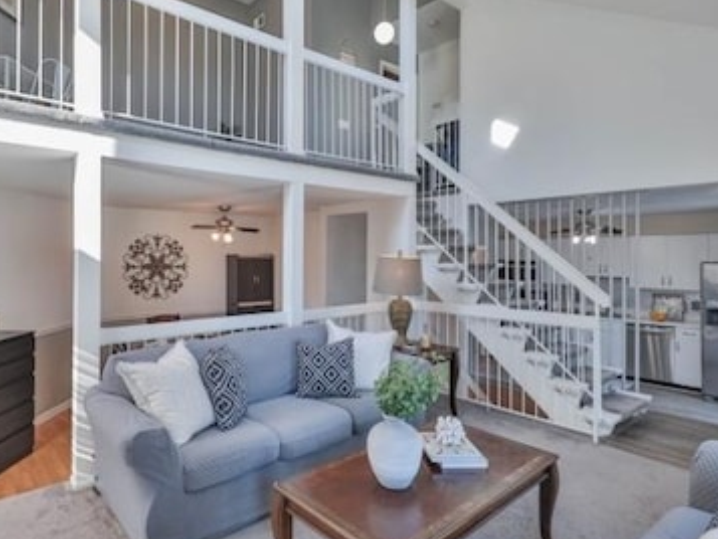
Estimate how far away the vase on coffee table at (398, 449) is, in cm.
199.4
